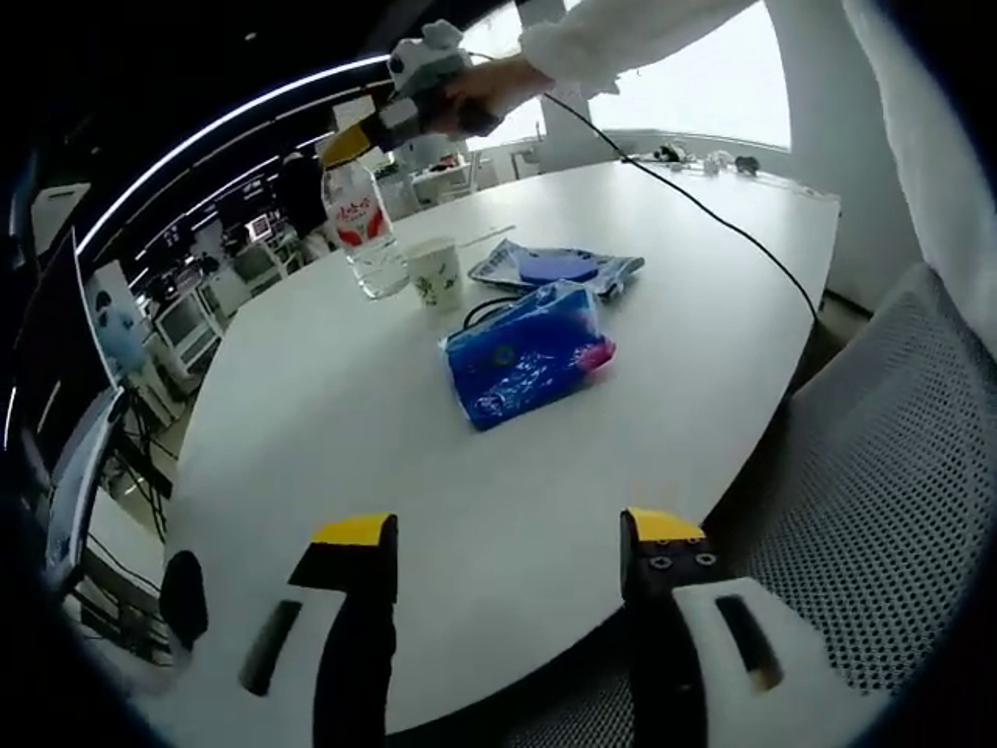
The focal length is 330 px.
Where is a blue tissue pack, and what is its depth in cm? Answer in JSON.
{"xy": [527, 357], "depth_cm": 26.6}
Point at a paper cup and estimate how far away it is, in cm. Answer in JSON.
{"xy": [433, 265], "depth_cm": 35.8}
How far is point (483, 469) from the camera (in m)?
0.217
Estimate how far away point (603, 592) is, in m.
0.138
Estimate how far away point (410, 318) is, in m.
0.413
